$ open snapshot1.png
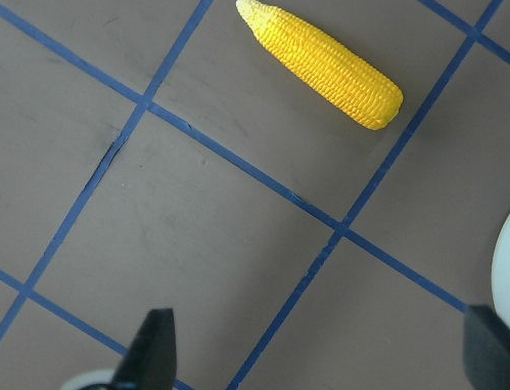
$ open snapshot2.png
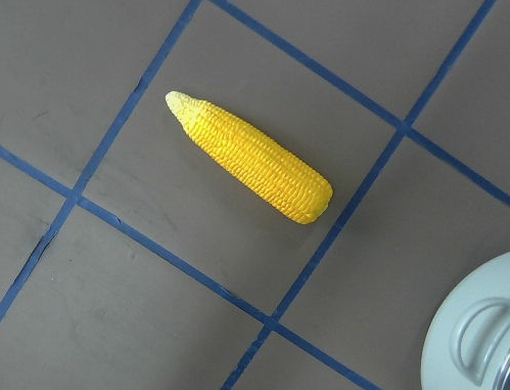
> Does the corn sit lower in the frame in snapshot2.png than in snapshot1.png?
yes
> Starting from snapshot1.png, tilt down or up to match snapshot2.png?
up
